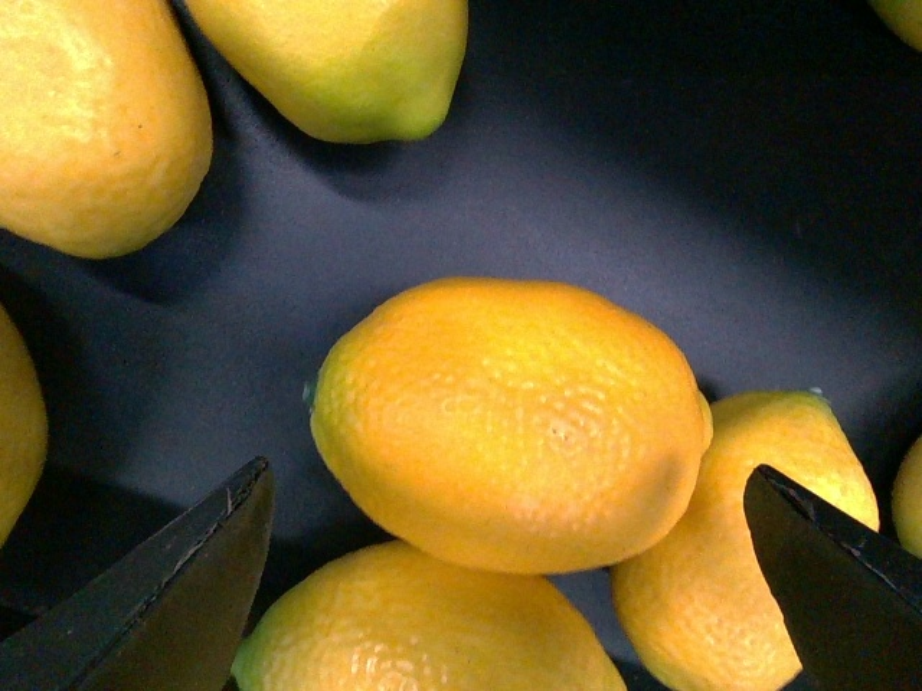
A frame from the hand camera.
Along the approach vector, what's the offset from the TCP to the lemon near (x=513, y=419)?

0.009 m

